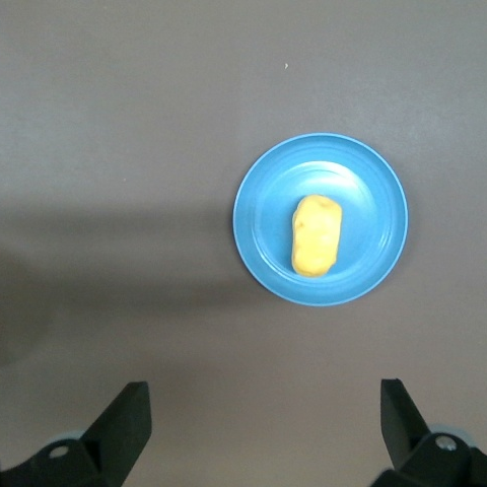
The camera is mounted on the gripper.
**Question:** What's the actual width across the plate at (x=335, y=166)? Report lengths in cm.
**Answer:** 19.5 cm

